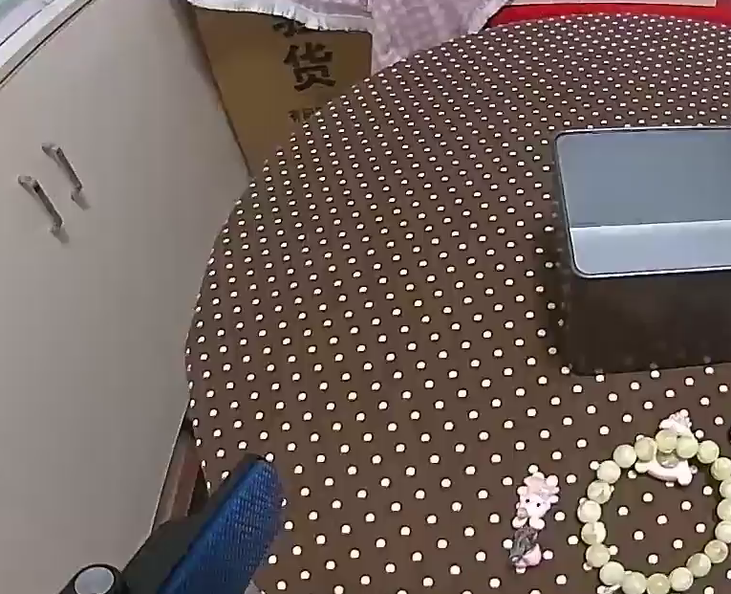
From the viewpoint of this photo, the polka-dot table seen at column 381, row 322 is 12in away.
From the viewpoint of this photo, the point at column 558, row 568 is 8in away.
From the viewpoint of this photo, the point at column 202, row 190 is 46in away.
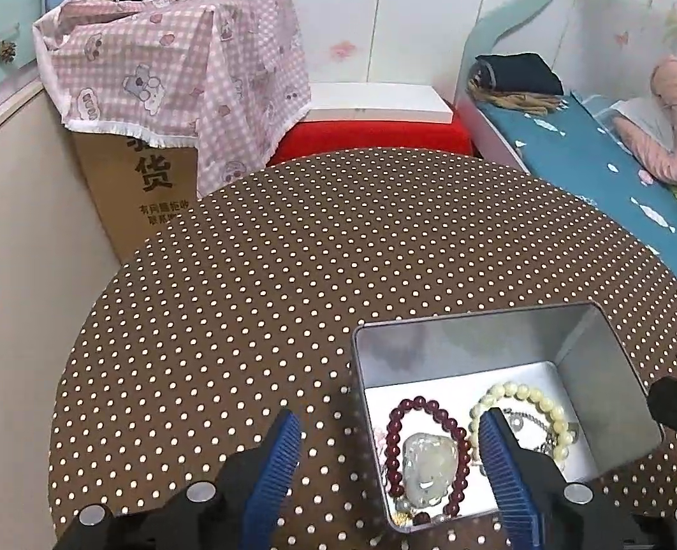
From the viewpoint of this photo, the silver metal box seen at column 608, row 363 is 7in away.
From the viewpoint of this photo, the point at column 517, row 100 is 49in away.
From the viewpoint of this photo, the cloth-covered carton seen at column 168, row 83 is 28in away.
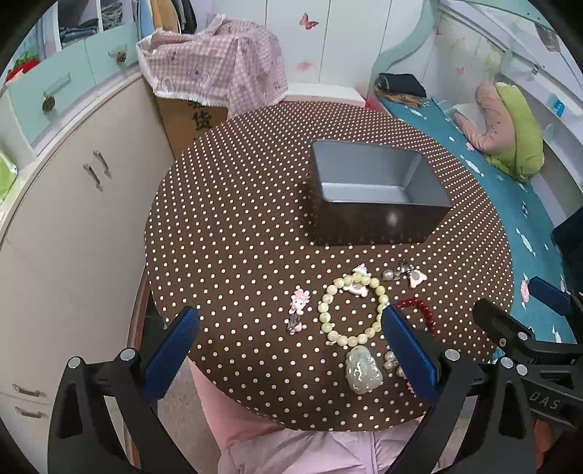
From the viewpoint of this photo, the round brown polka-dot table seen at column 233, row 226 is 10in away.
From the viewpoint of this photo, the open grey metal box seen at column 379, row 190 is 11in away.
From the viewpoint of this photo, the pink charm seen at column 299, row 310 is 8in away.
